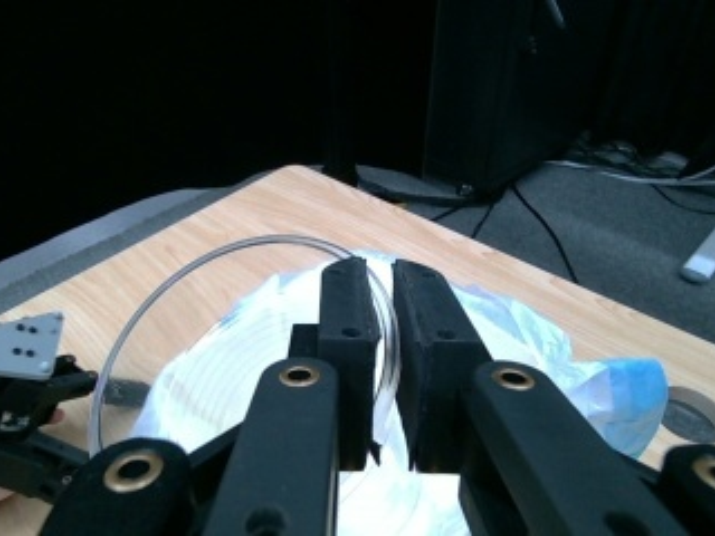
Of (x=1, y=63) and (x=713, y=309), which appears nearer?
(x=1, y=63)

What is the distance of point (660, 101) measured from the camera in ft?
6.048

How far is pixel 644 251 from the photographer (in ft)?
5.027

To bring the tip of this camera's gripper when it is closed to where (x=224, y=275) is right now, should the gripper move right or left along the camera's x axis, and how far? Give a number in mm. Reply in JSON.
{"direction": "left", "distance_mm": 148}

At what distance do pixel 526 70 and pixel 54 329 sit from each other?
58.87 inches

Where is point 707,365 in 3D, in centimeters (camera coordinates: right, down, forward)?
(28.7, 8.0, 41.0)

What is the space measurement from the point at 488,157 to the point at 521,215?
262 millimetres

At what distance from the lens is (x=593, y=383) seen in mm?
207

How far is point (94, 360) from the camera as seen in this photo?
1.448 feet

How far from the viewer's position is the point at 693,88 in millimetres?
1758

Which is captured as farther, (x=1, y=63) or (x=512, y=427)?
(x=1, y=63)

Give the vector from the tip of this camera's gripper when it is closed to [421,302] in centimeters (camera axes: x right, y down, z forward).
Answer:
(0.8, -0.2, -2.0)

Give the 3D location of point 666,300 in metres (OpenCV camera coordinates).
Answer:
(0.853, 0.090, 1.371)

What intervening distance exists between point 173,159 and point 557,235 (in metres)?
1.293

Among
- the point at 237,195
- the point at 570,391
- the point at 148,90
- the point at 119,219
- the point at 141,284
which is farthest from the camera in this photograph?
the point at 119,219

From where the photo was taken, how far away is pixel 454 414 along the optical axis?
8.2 cm

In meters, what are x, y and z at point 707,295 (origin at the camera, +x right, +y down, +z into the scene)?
(0.968, 0.078, 1.380)

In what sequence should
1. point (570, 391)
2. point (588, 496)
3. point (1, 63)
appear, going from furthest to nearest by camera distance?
1. point (1, 63)
2. point (570, 391)
3. point (588, 496)

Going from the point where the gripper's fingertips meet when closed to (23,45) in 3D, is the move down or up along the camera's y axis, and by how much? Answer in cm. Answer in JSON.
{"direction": "up", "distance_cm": 57.8}

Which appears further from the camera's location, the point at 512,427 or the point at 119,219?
the point at 119,219

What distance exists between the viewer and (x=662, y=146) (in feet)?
6.343

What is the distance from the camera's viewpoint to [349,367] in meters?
0.079

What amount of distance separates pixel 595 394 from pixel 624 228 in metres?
1.618

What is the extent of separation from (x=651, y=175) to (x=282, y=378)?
2143 mm

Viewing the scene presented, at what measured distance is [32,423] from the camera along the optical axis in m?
0.306

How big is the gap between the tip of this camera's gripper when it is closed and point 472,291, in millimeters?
169

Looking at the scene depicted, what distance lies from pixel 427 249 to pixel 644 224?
140.8cm
